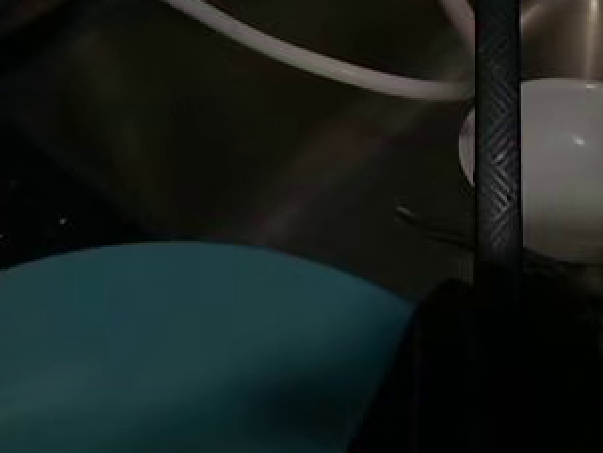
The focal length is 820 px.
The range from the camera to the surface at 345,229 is 20 in.
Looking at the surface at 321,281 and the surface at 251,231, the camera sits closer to the surface at 321,281.
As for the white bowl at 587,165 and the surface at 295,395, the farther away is the white bowl at 587,165.
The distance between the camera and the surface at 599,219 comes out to 19 in.
